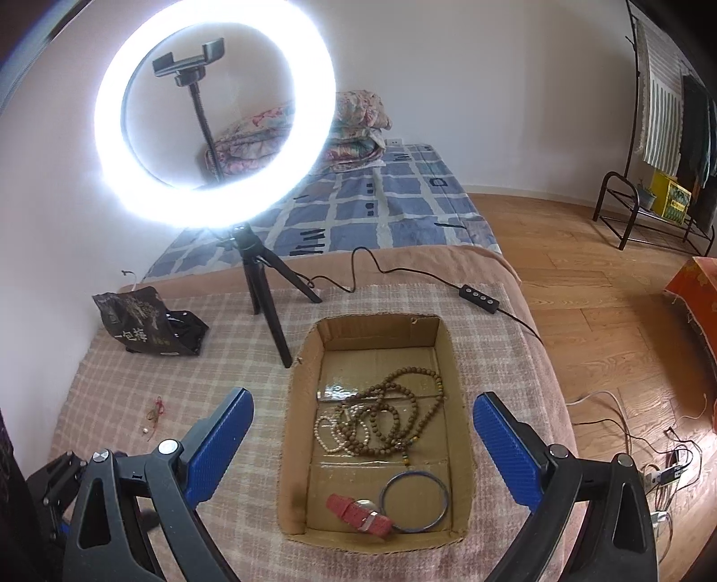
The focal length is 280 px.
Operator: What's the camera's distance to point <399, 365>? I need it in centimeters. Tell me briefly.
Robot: Looks like 35.7 cm.
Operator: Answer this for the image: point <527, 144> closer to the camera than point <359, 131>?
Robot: No.
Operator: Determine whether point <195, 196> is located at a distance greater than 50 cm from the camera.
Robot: No.
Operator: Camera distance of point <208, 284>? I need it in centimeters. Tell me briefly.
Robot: Maybe 54.5 cm.
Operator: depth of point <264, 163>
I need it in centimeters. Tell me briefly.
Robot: About 94.5 cm from the camera.
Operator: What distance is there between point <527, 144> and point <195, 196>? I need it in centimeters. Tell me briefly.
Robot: Estimated: 171.8 cm.
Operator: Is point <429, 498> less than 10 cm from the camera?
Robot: No.
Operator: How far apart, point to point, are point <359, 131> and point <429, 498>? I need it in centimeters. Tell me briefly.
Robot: Straight line: 106.4 cm.
